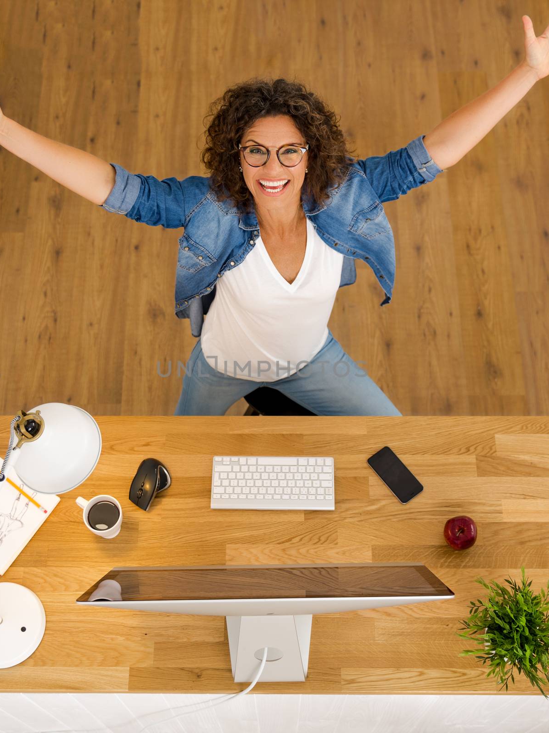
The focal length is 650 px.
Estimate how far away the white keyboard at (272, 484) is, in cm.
154.2
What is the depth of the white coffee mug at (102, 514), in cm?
147.6
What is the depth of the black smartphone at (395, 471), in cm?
155.5
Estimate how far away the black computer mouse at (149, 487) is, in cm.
151.7
